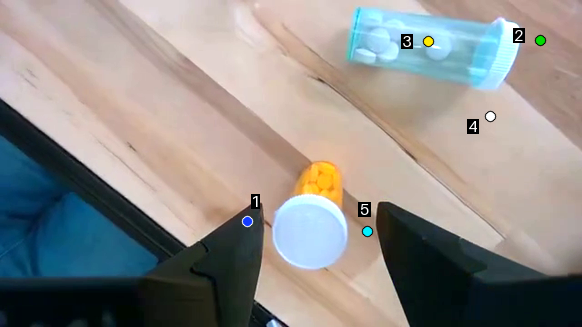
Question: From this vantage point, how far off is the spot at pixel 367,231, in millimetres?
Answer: 168 mm.

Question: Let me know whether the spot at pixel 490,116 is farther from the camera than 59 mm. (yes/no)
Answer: Yes.

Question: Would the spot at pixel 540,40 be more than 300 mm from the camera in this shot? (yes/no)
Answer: No.

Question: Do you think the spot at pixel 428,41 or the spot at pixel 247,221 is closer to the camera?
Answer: The spot at pixel 247,221.

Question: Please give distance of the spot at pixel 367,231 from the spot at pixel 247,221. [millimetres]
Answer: 100 mm.

